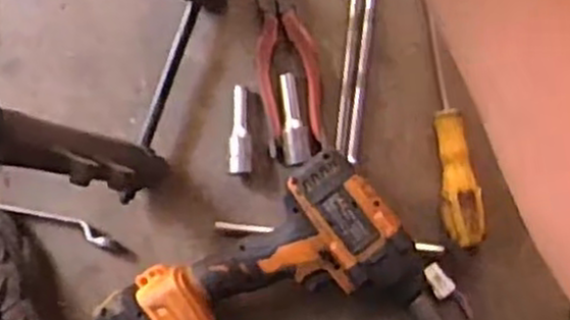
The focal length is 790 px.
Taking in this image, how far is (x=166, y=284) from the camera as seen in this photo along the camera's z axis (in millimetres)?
623

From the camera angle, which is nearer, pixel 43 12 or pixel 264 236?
pixel 264 236

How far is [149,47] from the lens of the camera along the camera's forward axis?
2.312 feet

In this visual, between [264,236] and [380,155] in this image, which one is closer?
[264,236]

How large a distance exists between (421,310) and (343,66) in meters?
0.218

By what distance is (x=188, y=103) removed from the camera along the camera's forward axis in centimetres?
69.6

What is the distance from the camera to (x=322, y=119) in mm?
677

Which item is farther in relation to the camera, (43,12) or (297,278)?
(43,12)

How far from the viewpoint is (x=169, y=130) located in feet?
2.271

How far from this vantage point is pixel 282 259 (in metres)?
0.623

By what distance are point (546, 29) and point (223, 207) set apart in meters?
0.440

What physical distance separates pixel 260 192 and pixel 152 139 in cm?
10.3

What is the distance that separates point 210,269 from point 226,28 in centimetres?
21.3

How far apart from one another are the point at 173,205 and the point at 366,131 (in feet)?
0.592

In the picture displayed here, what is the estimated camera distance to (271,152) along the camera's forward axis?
681mm

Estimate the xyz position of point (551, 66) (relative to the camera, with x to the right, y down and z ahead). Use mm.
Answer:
(98, -34, 283)

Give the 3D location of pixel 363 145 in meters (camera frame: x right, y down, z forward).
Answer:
(0.071, -0.013, 0.705)

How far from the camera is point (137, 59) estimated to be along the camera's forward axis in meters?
0.705

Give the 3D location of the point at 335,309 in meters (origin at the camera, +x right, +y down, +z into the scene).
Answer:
(0.043, 0.125, 0.654)

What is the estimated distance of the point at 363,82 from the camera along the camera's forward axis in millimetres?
681

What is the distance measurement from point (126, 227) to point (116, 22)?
181 mm
